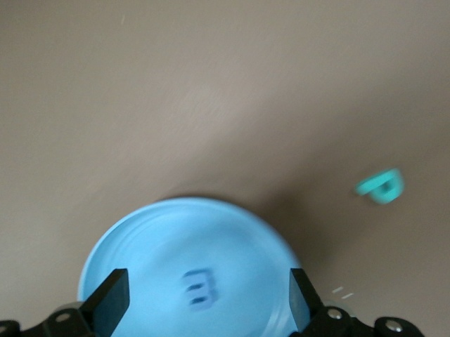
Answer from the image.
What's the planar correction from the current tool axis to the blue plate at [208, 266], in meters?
left 0.007m, down 0.031m
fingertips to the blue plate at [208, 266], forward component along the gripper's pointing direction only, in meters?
about 0.080m
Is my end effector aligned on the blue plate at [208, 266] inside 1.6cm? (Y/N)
N
